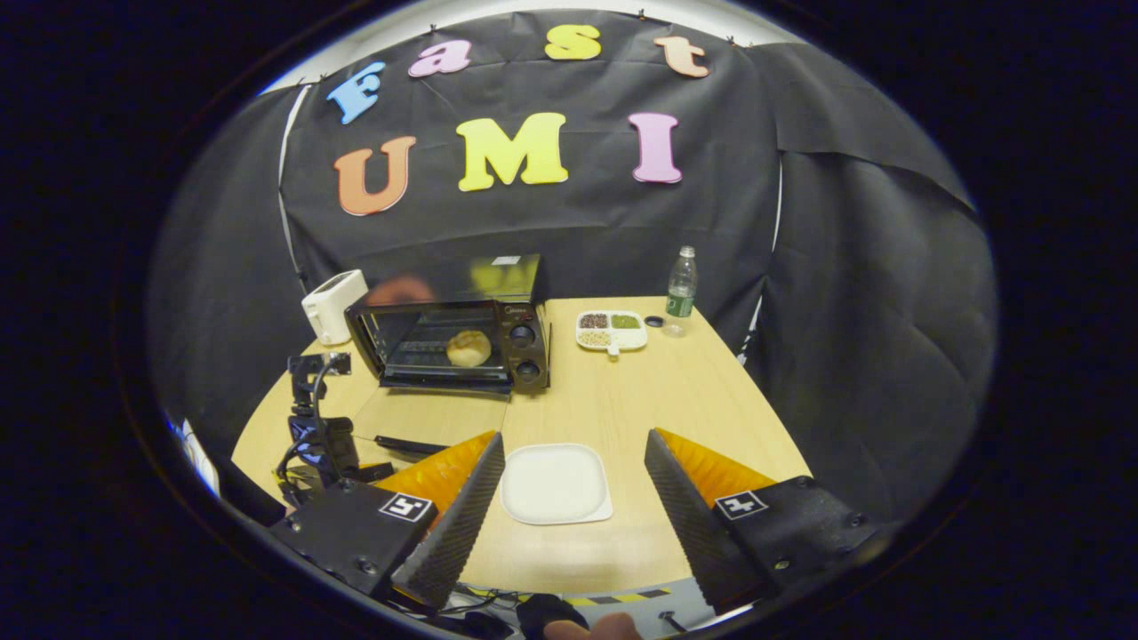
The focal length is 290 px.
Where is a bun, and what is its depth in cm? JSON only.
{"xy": [468, 348], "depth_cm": 47.3}
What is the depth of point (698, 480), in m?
0.088
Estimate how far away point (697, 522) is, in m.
0.067
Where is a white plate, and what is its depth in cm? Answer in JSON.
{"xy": [555, 485], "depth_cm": 31.8}
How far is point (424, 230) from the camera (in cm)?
84.0
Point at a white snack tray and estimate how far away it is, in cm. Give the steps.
Location: (626, 339)
Edge pixels: (575, 333), (646, 333)
Span in the image = 646 − 575 = 71 px
Real span ≈ 15.3 cm
Depth = focal length × real span ÷ span in the image = 290 × 15.3 ÷ 71 = 62.5 cm
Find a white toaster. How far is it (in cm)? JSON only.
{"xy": [333, 296], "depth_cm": 55.6}
